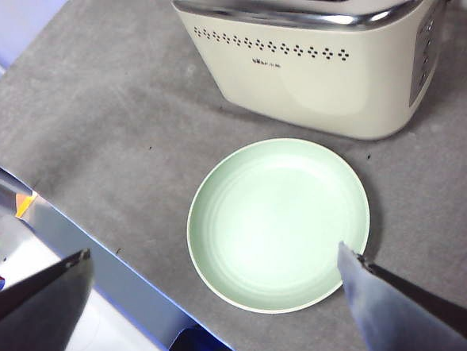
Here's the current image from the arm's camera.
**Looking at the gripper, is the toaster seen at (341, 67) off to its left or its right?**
Right.

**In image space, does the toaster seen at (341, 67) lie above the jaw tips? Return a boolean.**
True.

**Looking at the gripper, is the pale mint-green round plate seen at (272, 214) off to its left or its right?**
Right.

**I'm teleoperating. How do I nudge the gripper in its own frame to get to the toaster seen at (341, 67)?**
Right: 105 millimeters, then up: 59 millimeters, then forward: 209 millimeters.

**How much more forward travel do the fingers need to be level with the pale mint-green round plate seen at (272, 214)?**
258 millimeters.

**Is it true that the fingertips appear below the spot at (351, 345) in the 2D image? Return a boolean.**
False.

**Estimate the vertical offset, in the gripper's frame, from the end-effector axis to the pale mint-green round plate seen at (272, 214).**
Down: 103 millimeters.

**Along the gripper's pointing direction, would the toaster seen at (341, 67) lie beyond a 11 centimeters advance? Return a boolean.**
True

